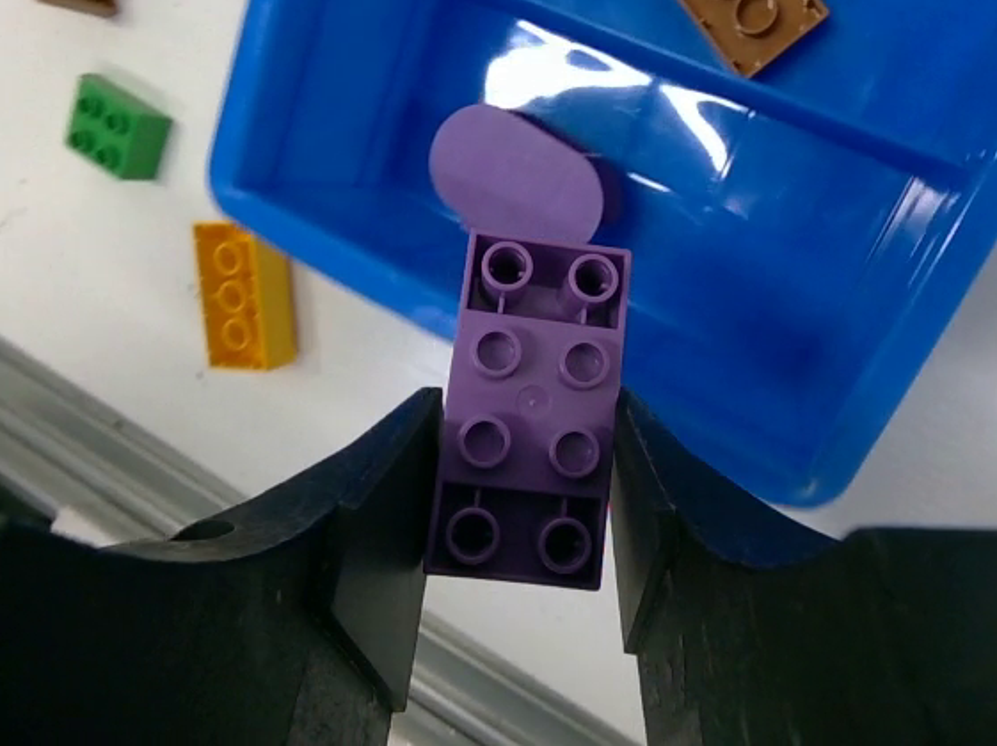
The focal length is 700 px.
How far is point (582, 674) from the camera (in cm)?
29.3
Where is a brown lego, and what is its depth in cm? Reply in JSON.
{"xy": [754, 4], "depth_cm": 21.5}
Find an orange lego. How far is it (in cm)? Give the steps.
Position in the image: (244, 274)
Endpoints: (203, 299), (291, 290)
Size in the image = √((291 - 203)² + (299 - 290)²) = 88 px
Real size ≈ 3.7 cm
Distance = focal length × real size / size in the image = 700 × 3.7 / 88 = 29.4 cm
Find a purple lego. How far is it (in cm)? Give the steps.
Position in the image: (537, 359)
Endpoints: (511, 579), (546, 243)
Size in the image = √((546 - 511)² + (579 - 243)²) = 338 px
Real size ≈ 6.1 cm
Distance = focal length × real size / size in the image = 700 × 6.1 / 338 = 12.6 cm
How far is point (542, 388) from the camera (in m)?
0.13
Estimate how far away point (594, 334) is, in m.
0.13
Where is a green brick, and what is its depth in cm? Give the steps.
Position in the image: (118, 132)
Endpoints: (96, 162), (135, 98)
Size in the image = √((135 - 96)² + (162 - 98)²) = 75 px
Real size ≈ 3.3 cm
Distance = focal length × real size / size in the image = 700 × 3.3 / 75 = 30.8 cm
